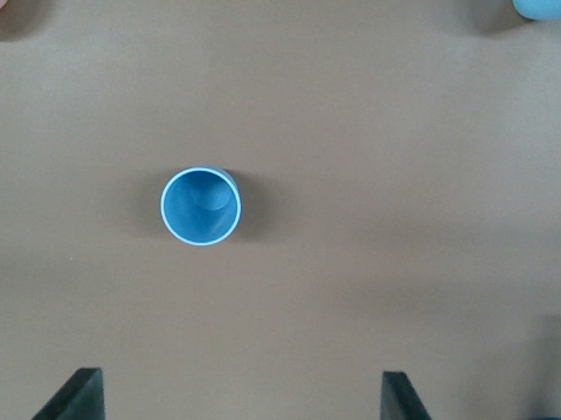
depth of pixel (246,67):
543 mm
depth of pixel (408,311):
608 mm
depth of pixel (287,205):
578 mm
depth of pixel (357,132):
559 mm
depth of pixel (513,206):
580 mm
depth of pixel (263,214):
580 mm
